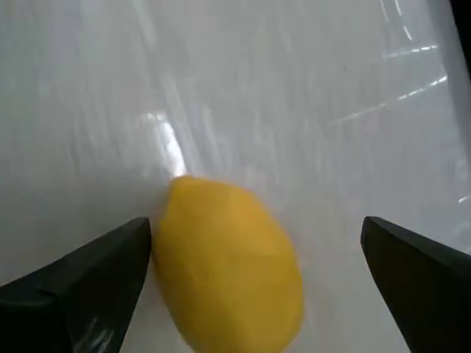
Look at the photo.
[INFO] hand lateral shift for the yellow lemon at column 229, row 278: Left: 1 centimetre.
